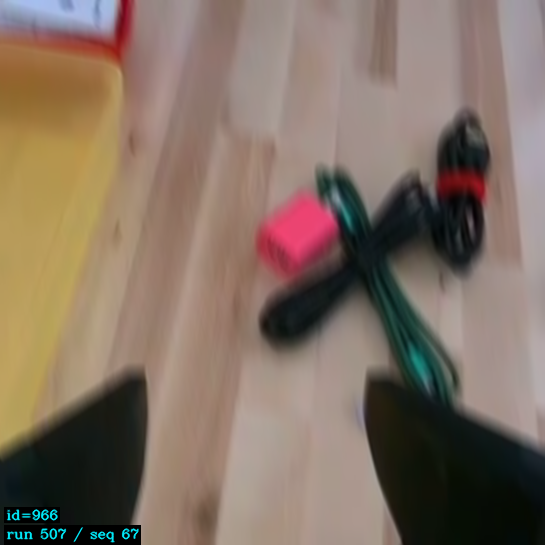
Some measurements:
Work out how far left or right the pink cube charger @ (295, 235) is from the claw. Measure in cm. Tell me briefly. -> From here, 4.0 centimetres to the right.
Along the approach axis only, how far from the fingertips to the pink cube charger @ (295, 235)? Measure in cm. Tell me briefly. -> Approx. 22.4 centimetres.
